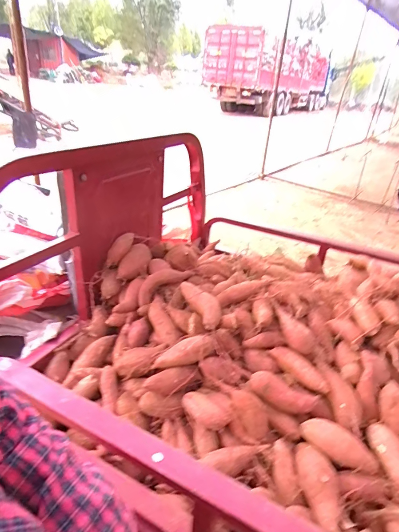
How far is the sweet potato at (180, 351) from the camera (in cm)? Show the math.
Endpoints: (154, 368), (213, 338)
True size ≈ 13.6 cm
Size in the image = √((213 - 154)² + (368 - 338)²) = 66 px
Focal length ≈ 340 px
Depth = focal length × true size / size in the image = 340 × 13.6 / 66 = 70.1 cm
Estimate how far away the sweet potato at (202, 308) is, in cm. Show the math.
Endpoints: (182, 282), (215, 329)
True size ≈ 13.2 cm
Size in the image = √((215 - 182)² + (329 - 282)²) = 57 px
Depth = focal length × true size / size in the image = 340 × 13.2 / 57 = 78.7 cm
